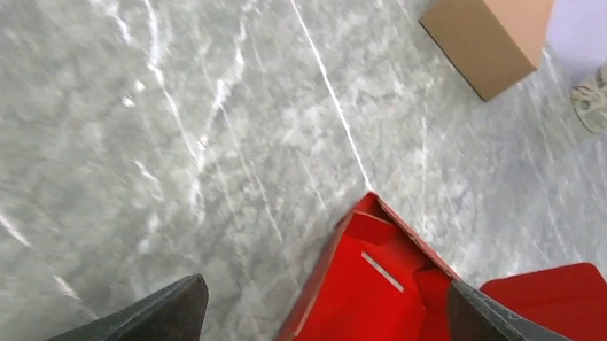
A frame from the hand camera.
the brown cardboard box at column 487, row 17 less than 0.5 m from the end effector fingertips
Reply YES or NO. YES
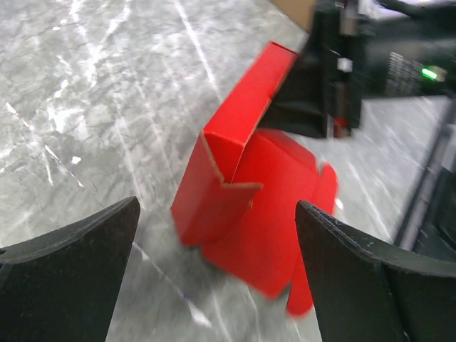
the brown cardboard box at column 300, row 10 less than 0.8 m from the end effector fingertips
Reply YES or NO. YES
